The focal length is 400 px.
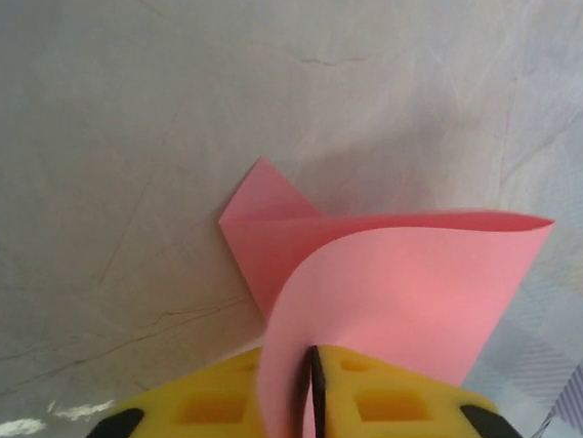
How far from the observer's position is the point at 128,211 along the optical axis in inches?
2.68

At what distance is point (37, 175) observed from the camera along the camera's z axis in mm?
57

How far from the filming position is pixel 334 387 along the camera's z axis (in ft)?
0.226

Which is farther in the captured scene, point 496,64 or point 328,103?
point 496,64

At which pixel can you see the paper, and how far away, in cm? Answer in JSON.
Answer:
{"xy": [405, 283], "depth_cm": 9.3}

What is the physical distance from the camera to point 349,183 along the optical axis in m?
0.099

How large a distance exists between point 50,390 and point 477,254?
0.297 ft

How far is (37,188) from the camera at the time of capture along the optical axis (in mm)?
58

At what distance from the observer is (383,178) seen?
106 mm

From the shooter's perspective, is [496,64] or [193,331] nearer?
[193,331]

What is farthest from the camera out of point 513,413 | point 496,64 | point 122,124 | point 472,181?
point 513,413

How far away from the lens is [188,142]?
0.226 ft

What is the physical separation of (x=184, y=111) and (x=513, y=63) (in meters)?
0.106

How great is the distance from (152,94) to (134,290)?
0.118ft

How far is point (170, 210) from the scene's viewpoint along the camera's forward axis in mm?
73

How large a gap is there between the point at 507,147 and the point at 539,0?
0.047 meters

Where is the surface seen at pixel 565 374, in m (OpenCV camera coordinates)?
(0.338, 0.192, 0.490)

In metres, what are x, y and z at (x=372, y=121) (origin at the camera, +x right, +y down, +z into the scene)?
(0.019, -0.023, 0.094)
